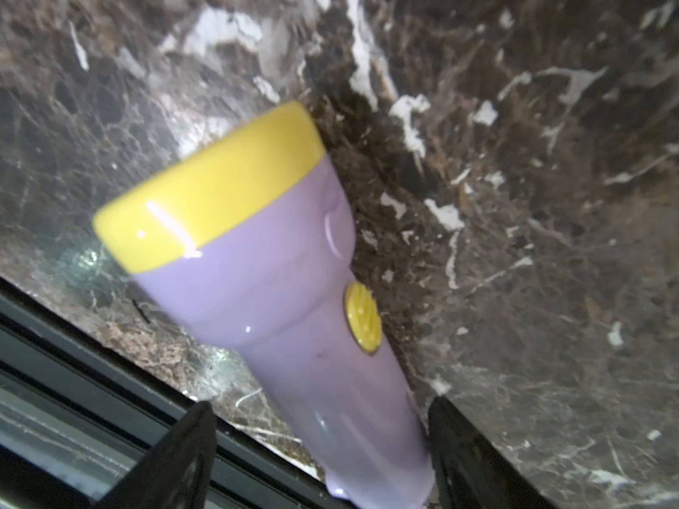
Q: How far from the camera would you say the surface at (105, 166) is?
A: 0.081 metres
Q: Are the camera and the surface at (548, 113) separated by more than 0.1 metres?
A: no
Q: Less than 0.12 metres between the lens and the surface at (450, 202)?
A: yes
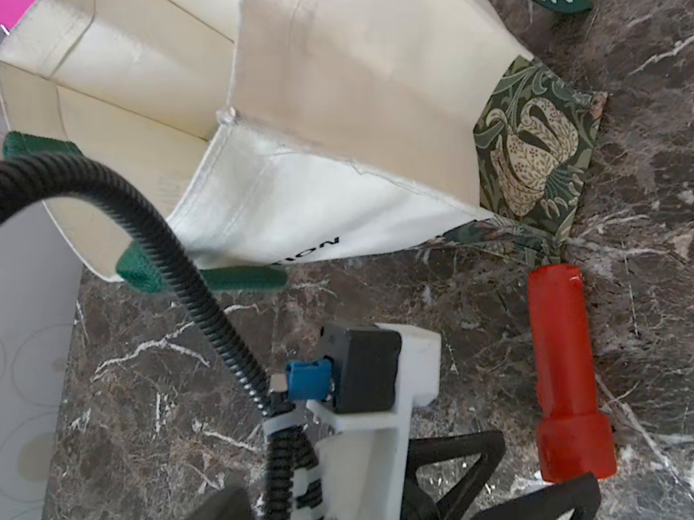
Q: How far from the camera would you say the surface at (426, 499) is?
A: 0.237 metres
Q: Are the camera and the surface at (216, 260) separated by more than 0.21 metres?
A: yes
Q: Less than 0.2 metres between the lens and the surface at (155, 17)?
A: no
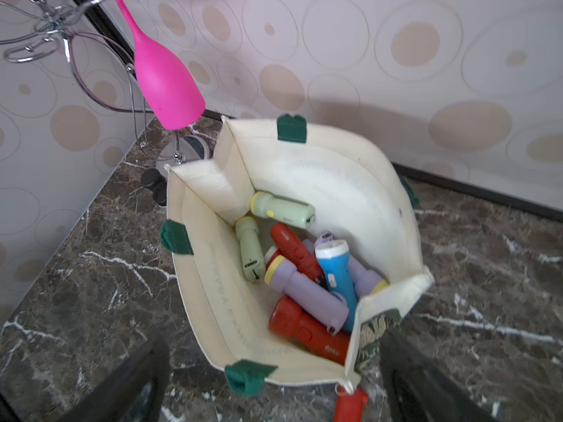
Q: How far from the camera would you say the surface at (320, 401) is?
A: 0.363 metres
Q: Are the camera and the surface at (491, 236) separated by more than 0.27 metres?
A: yes
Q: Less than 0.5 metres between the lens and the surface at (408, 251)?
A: yes
